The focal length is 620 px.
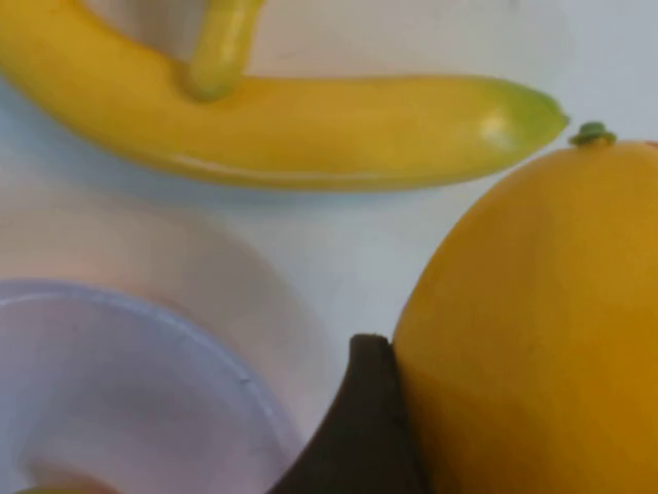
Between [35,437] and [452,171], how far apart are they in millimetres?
190

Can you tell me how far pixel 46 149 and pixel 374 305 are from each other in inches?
4.92

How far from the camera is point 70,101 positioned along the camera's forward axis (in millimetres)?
175

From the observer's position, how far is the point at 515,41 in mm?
195

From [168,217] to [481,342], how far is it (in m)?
0.156

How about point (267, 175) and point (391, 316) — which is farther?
point (391, 316)

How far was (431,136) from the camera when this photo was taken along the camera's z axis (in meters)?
0.170

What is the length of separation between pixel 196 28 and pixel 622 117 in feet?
0.454

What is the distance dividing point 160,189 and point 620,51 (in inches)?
6.10

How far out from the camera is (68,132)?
21.2 cm

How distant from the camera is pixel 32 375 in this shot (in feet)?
0.779

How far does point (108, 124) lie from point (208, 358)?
9.4 cm

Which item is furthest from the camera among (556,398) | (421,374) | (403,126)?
(403,126)

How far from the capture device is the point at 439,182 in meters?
0.178

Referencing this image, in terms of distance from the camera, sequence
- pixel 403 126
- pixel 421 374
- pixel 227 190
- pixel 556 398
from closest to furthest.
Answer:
pixel 556 398 < pixel 421 374 < pixel 403 126 < pixel 227 190

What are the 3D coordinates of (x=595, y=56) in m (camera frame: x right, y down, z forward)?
(0.084, -0.064, 0.196)

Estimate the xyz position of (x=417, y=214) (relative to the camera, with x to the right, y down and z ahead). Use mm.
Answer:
(32, -16, 213)

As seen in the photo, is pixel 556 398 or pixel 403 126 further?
pixel 403 126

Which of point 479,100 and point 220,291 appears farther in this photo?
point 220,291

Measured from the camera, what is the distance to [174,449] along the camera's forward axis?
244mm

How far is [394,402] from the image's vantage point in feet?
0.289

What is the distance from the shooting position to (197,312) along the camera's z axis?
22.7cm

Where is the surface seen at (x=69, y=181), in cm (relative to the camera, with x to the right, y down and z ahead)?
(-8.8, -2.7, 21.7)
